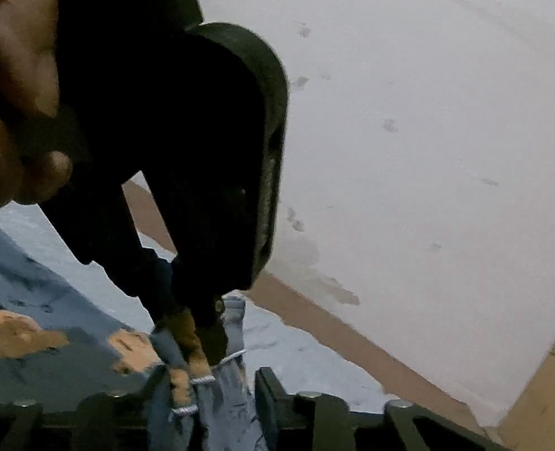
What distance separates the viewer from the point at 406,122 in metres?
1.469

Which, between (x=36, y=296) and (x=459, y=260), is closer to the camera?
(x=36, y=296)

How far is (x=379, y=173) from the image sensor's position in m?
1.475

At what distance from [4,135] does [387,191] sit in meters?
1.460

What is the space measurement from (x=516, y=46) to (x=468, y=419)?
139.2 cm

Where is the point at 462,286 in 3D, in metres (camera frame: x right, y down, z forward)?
(0.659, 0.194, 1.367)

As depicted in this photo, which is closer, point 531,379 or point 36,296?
point 36,296

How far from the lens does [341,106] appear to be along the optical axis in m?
1.527

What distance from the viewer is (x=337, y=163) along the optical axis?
59.55 inches

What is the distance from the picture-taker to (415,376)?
124.4 cm

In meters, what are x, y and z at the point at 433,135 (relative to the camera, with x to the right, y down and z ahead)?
(0.578, -0.337, 1.440)

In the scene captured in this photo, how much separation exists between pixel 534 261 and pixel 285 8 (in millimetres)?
1382

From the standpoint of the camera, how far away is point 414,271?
4.637ft

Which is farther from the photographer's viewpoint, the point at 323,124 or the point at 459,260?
the point at 323,124

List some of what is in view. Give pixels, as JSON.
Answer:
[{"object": "white drawstring", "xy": [231, 357]}]

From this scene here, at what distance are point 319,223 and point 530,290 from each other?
2.711 feet

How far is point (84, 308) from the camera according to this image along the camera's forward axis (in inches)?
12.47

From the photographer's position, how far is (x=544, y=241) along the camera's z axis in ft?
4.296
